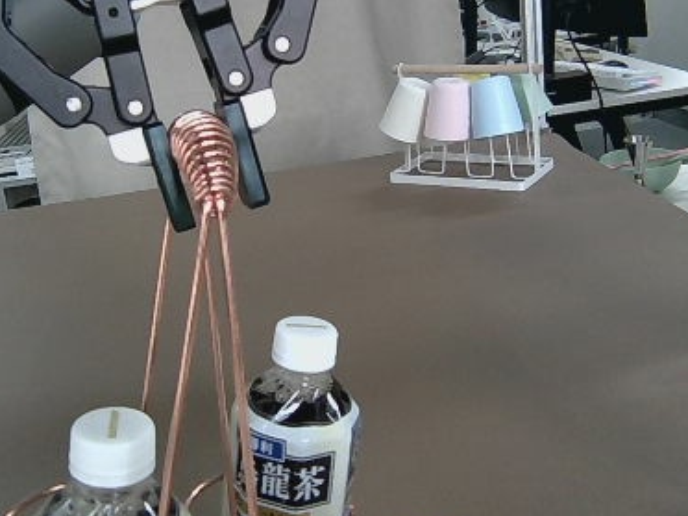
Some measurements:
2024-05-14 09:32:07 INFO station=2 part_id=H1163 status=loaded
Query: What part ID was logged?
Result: H1163
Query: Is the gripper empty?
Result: No, it's holding something.
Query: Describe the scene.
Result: A robot gripper holds the coiled top of a copper-coloured wire carrier over a brown table. Two bottles with white caps stand below it, one with a label showing Chinese characters. Behind them are pastel cups hanging on a white rack, with a cluttered desk further back.
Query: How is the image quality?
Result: The scene is evenly lit and fairly clear, though slightly grainy.
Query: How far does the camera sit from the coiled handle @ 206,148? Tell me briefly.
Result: 27.8 cm from the camera.
